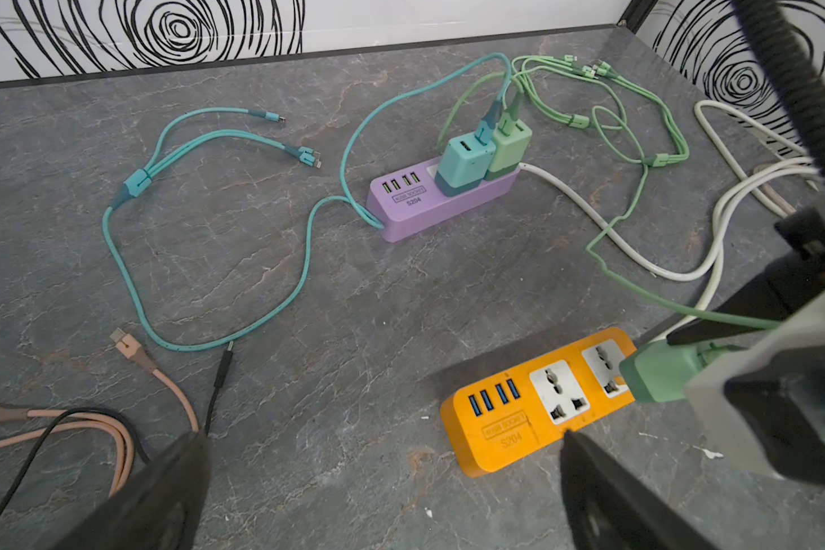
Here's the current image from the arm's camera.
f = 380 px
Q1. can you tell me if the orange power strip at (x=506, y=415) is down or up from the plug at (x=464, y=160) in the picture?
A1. down

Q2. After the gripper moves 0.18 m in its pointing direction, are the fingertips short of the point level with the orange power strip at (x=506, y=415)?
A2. no

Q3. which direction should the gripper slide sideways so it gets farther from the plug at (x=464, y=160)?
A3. left

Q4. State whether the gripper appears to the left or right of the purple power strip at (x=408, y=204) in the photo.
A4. left

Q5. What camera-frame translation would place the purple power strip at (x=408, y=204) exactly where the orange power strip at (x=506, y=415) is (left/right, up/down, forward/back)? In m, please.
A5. 0.060 m to the right, 0.138 m down, 0.083 m back

